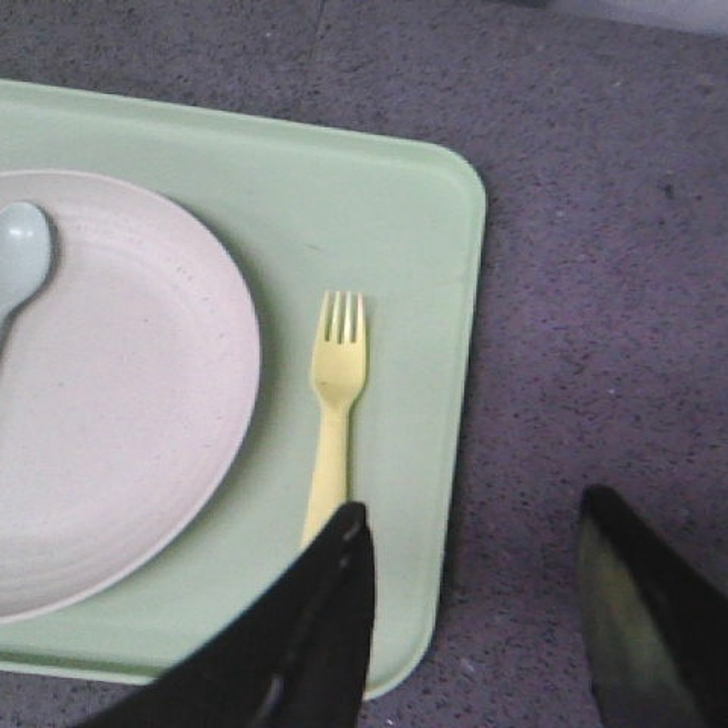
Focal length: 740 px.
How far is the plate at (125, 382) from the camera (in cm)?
33.5
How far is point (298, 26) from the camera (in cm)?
42.9
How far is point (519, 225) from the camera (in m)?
0.39
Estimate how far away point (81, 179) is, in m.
0.35
